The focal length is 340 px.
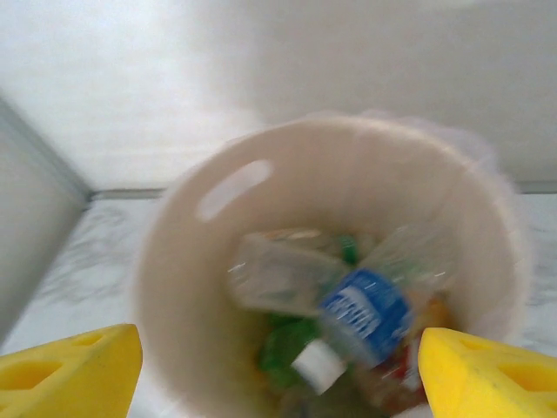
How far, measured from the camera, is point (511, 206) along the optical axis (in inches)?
8.32

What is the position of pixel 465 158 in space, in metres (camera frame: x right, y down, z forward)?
(0.133, -0.038, 0.242)

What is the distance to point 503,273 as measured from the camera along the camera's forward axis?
0.201 m

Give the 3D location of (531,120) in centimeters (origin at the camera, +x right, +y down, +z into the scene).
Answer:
(36.0, -13.0, 48.3)

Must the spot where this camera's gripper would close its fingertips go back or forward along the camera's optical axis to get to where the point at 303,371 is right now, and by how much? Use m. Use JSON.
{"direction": "forward", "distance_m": 0.156}

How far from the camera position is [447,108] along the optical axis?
0.491 m

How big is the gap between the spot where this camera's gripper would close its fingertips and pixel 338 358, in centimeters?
17.7

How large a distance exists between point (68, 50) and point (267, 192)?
17.05 inches

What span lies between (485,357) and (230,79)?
0.518 meters

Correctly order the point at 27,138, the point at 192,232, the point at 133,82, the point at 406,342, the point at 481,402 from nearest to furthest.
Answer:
the point at 481,402, the point at 406,342, the point at 192,232, the point at 133,82, the point at 27,138

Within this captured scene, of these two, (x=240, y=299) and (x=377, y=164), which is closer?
(x=240, y=299)

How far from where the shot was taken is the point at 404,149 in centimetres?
28.8

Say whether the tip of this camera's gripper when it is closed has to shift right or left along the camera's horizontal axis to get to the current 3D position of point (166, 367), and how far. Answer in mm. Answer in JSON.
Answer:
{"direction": "left", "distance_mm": 72}

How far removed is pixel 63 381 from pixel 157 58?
542 mm

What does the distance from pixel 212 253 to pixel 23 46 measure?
1.657 ft

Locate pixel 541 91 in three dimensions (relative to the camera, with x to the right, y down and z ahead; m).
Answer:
(0.346, -0.159, 0.446)

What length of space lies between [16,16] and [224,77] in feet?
1.048

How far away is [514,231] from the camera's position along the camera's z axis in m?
0.201

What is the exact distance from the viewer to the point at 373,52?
0.445m

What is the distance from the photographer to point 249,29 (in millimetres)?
450

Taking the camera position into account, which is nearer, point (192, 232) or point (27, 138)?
point (192, 232)

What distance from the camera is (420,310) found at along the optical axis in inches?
11.70

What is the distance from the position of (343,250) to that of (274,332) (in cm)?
12.1

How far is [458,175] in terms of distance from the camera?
9.80 inches

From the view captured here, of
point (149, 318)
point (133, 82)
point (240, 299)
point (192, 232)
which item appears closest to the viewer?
point (149, 318)

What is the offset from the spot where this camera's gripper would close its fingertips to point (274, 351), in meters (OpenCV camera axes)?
(-0.005, 0.111, 0.267)

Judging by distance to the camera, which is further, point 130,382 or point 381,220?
point 381,220
